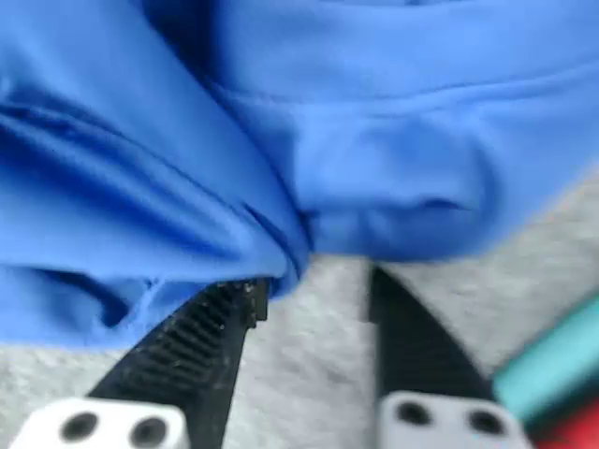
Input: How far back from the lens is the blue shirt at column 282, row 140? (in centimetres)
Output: Roughly 13.2 centimetres
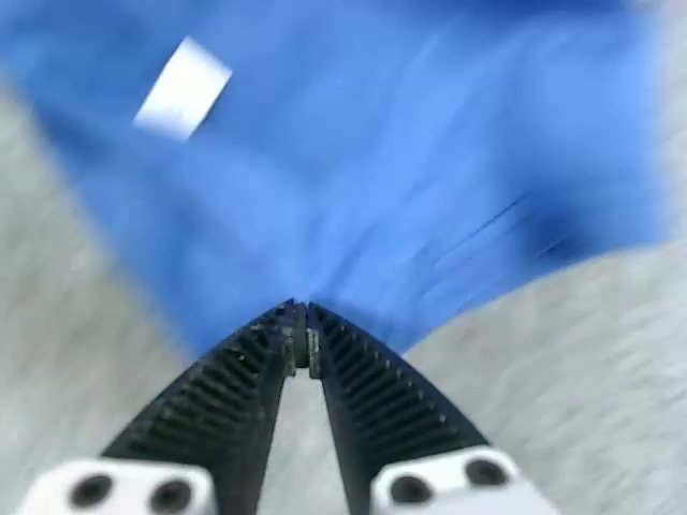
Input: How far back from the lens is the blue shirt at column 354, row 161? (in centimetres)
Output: Roughly 15.6 centimetres
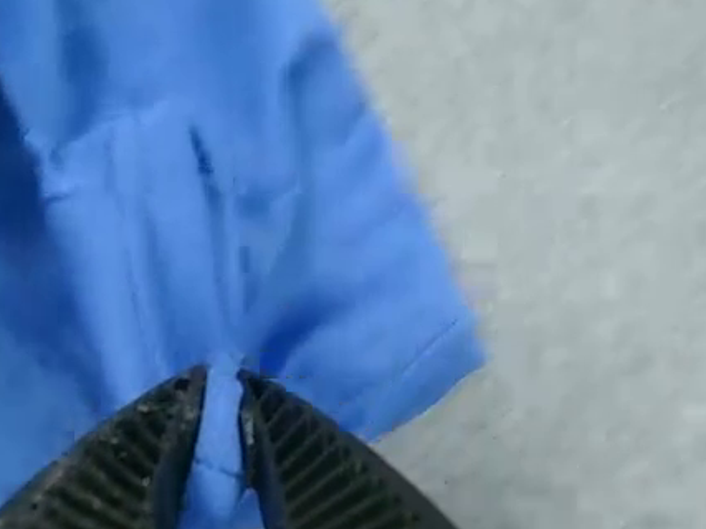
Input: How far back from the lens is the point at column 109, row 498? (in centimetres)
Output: Roughly 9.6 centimetres
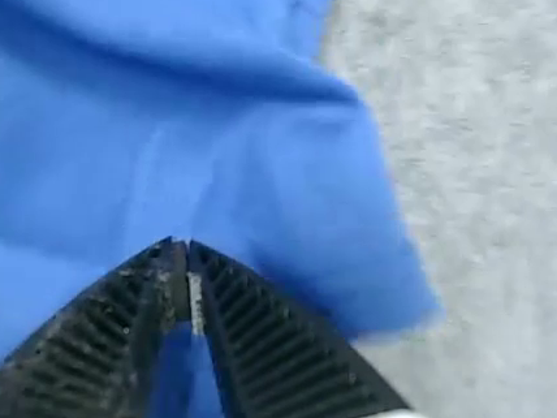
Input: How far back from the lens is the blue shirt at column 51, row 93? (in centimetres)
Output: Roughly 14.5 centimetres
